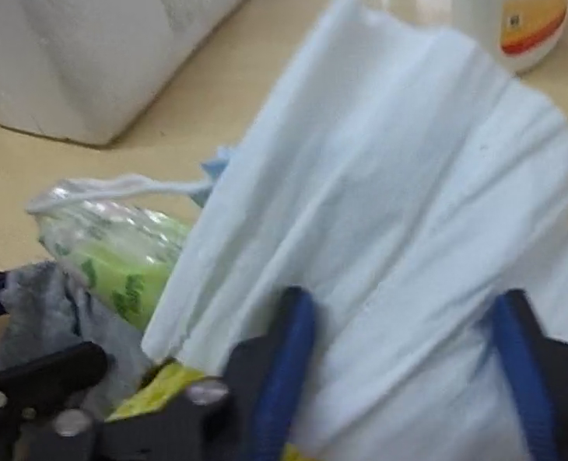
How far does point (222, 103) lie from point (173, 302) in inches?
5.86

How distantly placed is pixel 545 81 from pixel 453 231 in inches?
5.35

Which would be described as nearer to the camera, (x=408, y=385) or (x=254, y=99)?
(x=408, y=385)

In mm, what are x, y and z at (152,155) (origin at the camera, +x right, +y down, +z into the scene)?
(-68, -36, 236)

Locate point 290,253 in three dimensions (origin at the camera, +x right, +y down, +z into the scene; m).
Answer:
(0.001, 0.005, 0.113)

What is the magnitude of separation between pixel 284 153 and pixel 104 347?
10.2cm

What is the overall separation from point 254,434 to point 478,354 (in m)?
0.054

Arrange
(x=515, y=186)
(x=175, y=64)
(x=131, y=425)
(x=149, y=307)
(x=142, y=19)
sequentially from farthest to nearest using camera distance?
(x=175, y=64) → (x=142, y=19) → (x=149, y=307) → (x=515, y=186) → (x=131, y=425)

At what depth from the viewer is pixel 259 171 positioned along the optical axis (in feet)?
0.393

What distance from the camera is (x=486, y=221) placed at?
10.7 cm

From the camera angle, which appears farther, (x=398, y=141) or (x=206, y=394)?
(x=398, y=141)

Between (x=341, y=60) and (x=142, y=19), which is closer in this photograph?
(x=341, y=60)

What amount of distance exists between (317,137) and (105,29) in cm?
15.3

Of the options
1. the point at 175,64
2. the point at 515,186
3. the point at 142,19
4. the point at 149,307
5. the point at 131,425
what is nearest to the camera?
the point at 131,425

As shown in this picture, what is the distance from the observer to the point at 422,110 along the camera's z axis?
0.117 meters

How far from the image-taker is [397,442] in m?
0.090

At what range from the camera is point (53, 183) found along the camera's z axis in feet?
0.816

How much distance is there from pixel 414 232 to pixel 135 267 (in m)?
0.085

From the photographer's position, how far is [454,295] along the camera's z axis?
4.01 inches

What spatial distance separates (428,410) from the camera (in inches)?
3.63

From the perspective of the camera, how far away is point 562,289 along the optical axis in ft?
0.398

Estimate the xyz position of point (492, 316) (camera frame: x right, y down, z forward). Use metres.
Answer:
(0.048, 0.021, 0.103)

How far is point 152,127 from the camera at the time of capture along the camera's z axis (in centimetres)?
24.9
